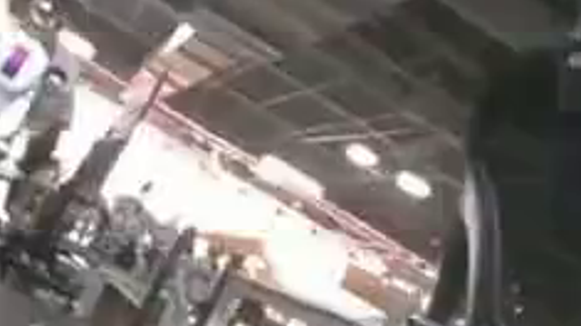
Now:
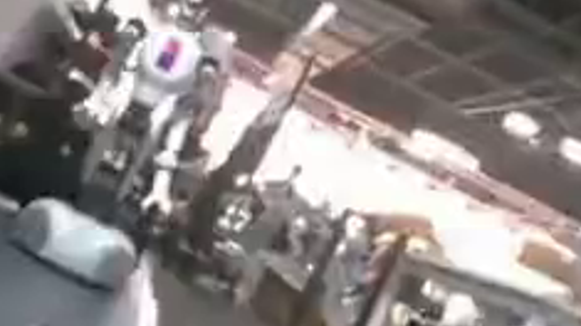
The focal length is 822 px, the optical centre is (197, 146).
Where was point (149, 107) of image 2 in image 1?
out of view
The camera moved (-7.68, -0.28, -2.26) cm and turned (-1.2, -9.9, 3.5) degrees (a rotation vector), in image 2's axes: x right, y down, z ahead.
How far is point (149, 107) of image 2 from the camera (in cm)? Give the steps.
Match in image 1: out of view, so can't triangulate
Depth ≈ 436.7 cm
